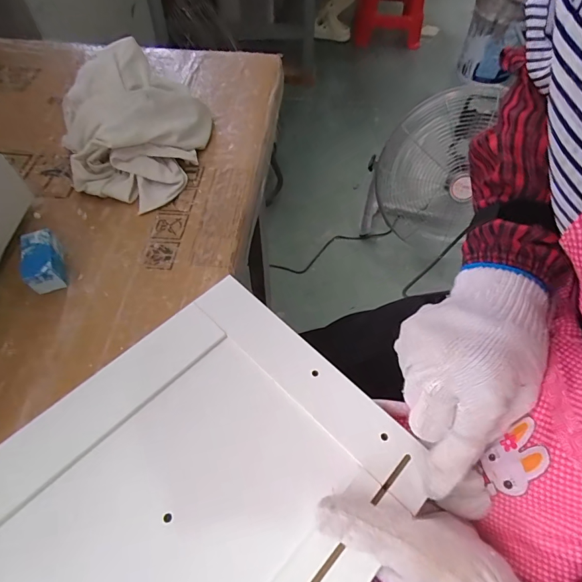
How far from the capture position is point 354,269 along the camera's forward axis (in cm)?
134.9

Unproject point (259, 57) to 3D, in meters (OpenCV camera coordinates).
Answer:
(-0.045, -0.332, 0.552)

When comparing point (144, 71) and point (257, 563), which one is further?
point (144, 71)

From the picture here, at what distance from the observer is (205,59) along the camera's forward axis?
542mm

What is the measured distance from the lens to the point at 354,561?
0.735ft

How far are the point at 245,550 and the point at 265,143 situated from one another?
39.6 cm

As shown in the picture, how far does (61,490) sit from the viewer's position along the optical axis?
23.4 centimetres

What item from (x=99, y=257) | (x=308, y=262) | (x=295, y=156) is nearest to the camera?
(x=99, y=257)

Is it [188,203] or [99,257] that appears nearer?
[99,257]

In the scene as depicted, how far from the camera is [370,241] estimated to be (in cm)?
139.3

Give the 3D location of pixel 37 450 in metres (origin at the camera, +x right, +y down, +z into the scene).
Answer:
(-0.160, 0.101, 0.246)

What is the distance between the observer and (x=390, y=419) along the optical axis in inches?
10.71

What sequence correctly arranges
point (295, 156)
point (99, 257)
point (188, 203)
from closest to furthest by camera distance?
point (99, 257)
point (188, 203)
point (295, 156)

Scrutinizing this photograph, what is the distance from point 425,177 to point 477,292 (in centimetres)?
95.8

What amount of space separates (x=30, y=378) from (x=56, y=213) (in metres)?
0.176

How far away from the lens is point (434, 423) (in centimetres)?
23.3

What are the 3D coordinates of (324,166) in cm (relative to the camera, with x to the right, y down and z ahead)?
(14.9, -54.7, 171.3)

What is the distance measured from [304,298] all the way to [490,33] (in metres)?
1.419

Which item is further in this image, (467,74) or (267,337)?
(467,74)

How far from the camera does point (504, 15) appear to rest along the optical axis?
157.3cm

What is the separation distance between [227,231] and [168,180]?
0.302ft

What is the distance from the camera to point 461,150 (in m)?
1.087

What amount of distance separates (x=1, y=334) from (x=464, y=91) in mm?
1181
